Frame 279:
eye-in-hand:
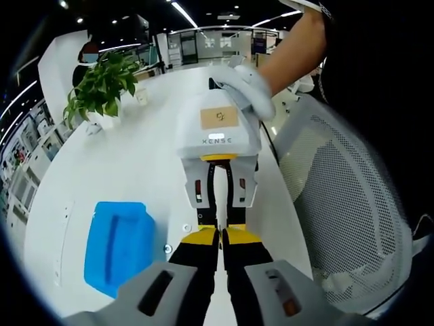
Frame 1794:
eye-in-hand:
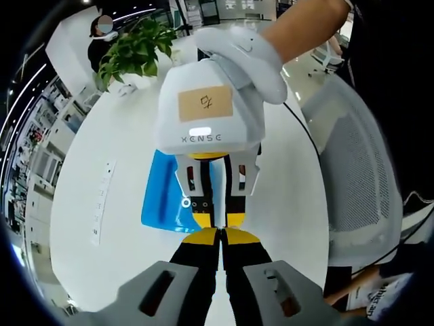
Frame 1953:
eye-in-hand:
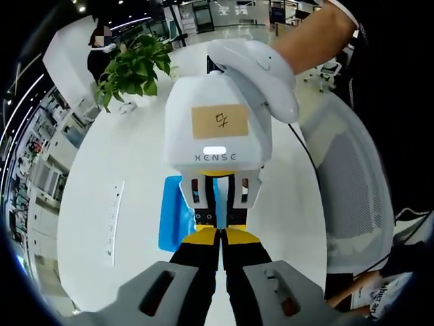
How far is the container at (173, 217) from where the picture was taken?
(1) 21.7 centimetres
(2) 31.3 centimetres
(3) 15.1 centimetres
2
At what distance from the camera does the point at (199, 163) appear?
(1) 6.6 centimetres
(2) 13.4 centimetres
1
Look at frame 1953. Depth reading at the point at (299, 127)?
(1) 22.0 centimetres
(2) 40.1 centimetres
2
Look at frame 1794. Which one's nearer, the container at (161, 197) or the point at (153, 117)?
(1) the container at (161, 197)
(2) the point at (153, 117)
1
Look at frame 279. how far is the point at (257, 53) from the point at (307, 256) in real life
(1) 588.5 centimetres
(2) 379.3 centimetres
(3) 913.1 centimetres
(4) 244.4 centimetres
1
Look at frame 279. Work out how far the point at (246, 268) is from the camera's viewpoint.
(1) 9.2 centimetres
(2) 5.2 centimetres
2
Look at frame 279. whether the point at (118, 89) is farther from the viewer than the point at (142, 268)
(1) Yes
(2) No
1
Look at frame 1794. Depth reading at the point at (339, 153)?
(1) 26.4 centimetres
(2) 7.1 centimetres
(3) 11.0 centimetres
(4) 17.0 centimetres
1
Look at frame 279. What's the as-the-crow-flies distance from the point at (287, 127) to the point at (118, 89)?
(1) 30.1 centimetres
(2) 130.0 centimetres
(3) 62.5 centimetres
3
